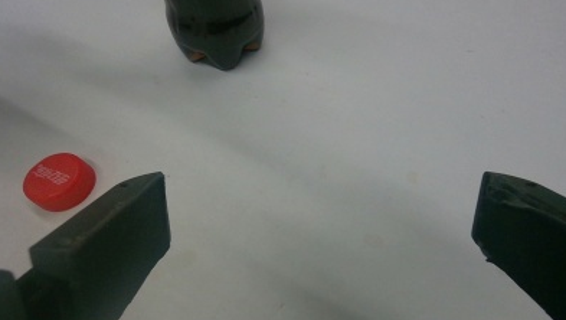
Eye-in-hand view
Question: please estimate depth for the surface at (x=105, y=188)
[cm]
Answer: 17.3 centimetres.

Question: What's the distance to the surface at (x=198, y=141) from the camera position (cm)?
Answer: 18.7 centimetres.

Question: does the surface at (x=481, y=15) sit closer to the lens than the surface at (x=33, y=149) does
Write 1 for yes and 0 for no.
Answer: 0

Question: How far does the surface at (x=172, y=265) lie from the point of view of this shot (cm)?
Answer: 14.7 centimetres.

Question: How far off is the surface at (x=277, y=265) from whoever took this picture (cm)?
Answer: 14.4 centimetres.

Question: Distance of the surface at (x=219, y=244) from the lens (cm)?
Answer: 15.2 centimetres.

Question: How far is the surface at (x=105, y=188) from the surface at (x=172, y=265) (cm)?
Answer: 6.2 centimetres.

